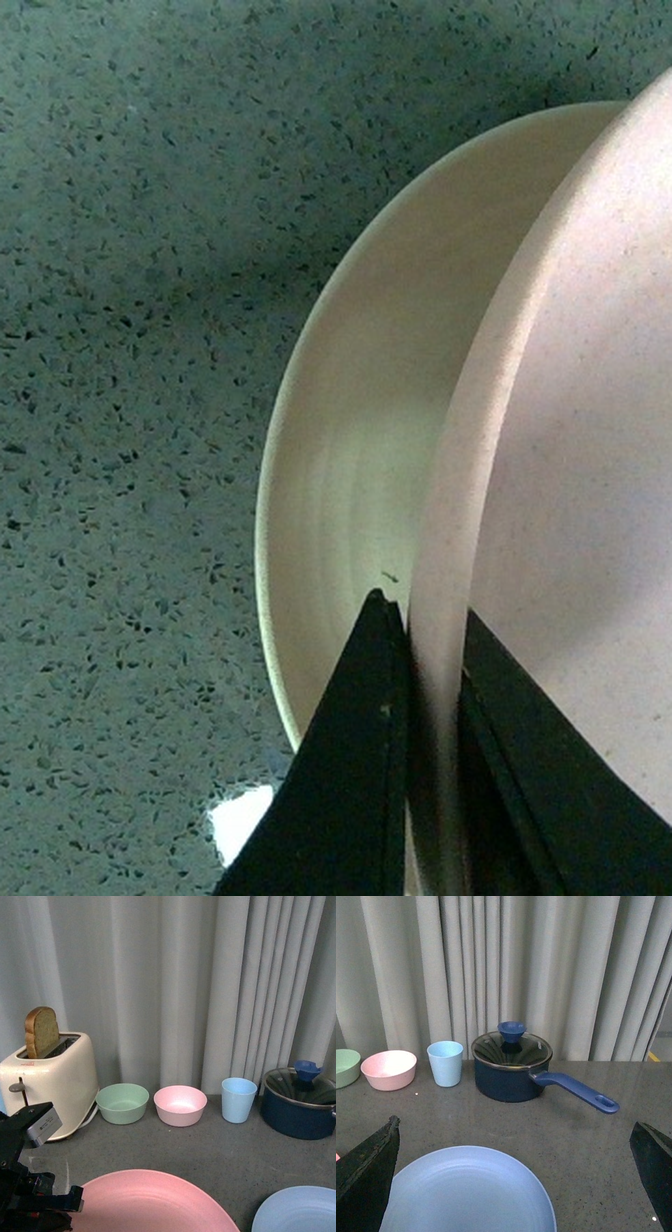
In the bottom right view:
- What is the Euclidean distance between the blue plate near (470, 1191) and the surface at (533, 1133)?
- Estimated: 0.163 m.
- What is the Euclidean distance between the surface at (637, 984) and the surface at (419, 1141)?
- Estimated: 0.575 m.
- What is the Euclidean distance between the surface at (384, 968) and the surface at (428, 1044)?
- Estimated: 0.216 m.
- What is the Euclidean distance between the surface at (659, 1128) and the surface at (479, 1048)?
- Estimated: 0.380 m.
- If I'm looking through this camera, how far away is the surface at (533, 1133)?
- Depth: 0.501 m.
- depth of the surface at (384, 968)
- The surface at (384, 968) sits about 0.575 m away.
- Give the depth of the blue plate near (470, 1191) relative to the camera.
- It's 0.385 m away.
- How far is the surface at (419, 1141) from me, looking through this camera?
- It's about 0.470 m away.
